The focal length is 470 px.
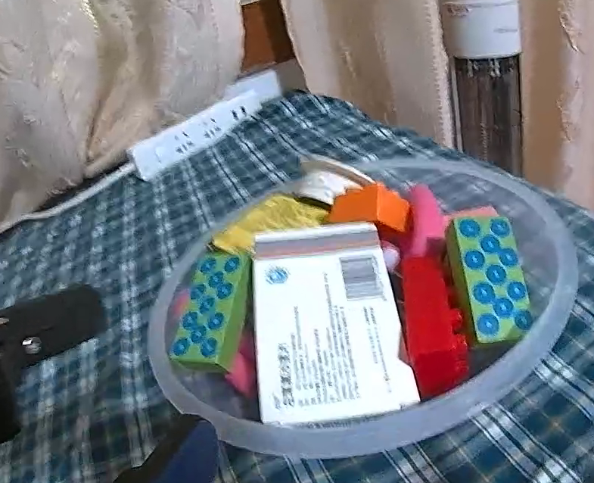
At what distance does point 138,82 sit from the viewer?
60.6cm

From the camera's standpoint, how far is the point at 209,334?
0.716 ft

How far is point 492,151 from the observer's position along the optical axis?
0.68 meters

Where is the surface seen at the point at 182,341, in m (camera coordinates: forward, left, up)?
(0.222, 0.058, -0.047)

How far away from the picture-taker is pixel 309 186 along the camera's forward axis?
285 millimetres

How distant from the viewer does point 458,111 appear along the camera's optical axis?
646 mm

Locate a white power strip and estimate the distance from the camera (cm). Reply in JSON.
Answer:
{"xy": [197, 135], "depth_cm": 57.5}

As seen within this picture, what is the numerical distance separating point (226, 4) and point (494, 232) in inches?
18.36

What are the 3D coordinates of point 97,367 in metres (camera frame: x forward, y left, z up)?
(0.282, 0.135, -0.078)

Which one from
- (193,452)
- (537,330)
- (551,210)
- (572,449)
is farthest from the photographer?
(551,210)

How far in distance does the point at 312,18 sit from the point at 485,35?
24.7cm

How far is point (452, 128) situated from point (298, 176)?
32.9cm

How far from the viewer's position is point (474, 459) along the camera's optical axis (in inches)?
6.15

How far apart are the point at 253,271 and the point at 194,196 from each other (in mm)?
244

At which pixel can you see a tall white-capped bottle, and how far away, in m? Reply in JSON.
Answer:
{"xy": [485, 74], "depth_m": 0.614}

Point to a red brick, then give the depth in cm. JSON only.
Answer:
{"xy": [435, 329], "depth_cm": 18.1}

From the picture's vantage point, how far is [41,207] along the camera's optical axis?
0.62 meters

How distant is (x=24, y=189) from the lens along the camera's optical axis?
1.967 ft

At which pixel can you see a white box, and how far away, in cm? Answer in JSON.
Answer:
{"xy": [324, 332], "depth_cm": 19.5}

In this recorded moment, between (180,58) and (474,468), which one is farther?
(180,58)

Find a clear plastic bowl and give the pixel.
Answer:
(549, 313)

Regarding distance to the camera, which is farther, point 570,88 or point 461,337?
point 570,88
